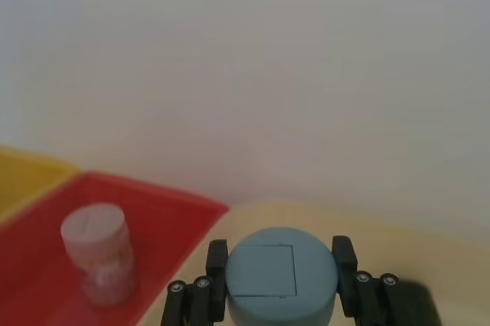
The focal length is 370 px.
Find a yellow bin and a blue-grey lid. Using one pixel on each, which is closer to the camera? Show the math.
Yellow bin: at (4, 178), depth ≈ 48.4 cm
Blue-grey lid: at (280, 271), depth ≈ 14.8 cm
Compare the depths: 14.8 < 48.4
Closer to the camera: blue-grey lid
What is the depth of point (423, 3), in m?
0.289
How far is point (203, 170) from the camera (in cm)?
44.8
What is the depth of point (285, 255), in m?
0.153
